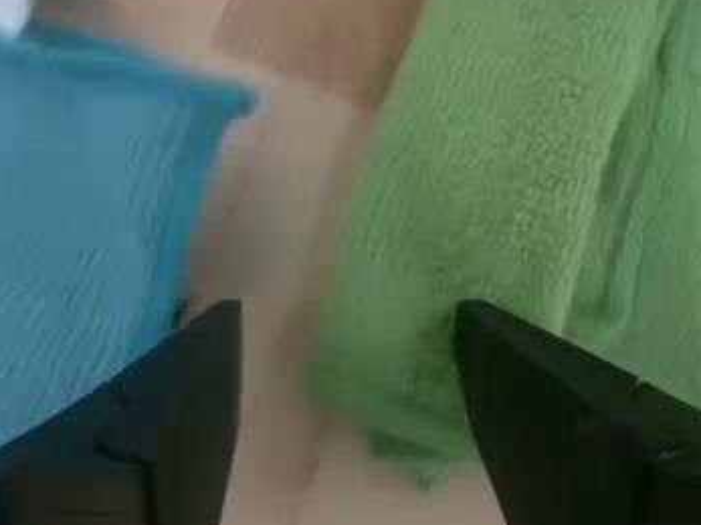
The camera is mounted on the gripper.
claw alignment to the green cloth located at (647, 176): 5.9 cm right and 1.8 cm up
the green cloth located at (647, 176) depth along approach from fingertips: 2.5 cm
